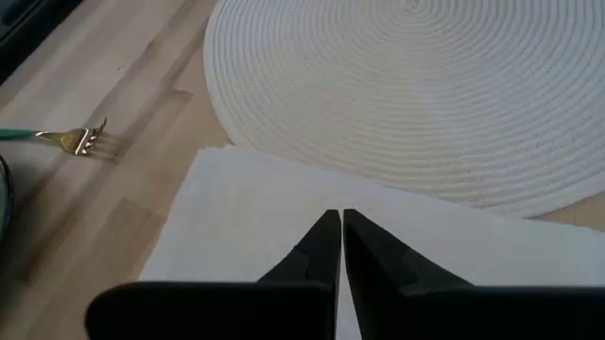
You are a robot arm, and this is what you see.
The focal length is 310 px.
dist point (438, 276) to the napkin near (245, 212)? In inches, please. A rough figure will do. 6 inches
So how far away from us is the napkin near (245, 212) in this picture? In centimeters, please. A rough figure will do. 21 centimeters
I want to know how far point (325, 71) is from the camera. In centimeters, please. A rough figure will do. 25 centimeters
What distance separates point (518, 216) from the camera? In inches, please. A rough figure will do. 7 inches
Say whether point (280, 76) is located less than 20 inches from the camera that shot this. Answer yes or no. Yes
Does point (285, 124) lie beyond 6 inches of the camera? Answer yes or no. Yes
